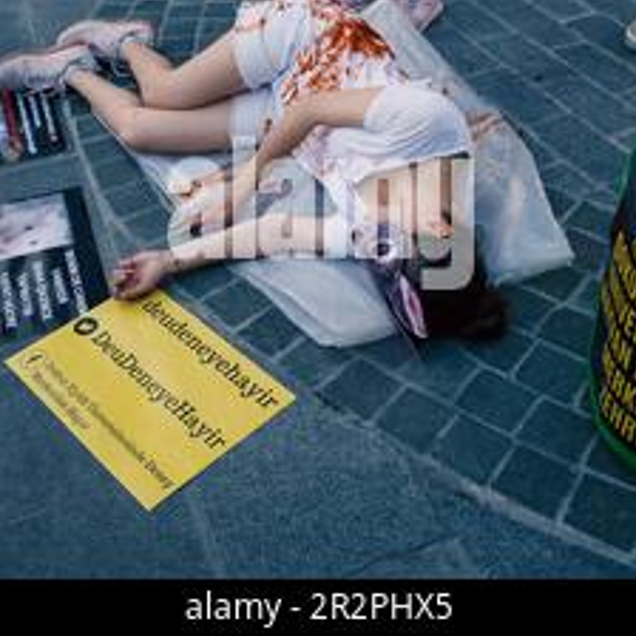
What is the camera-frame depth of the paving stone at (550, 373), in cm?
238.3
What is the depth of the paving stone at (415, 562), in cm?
199.1
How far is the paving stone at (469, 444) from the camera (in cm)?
220.5
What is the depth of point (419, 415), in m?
2.281
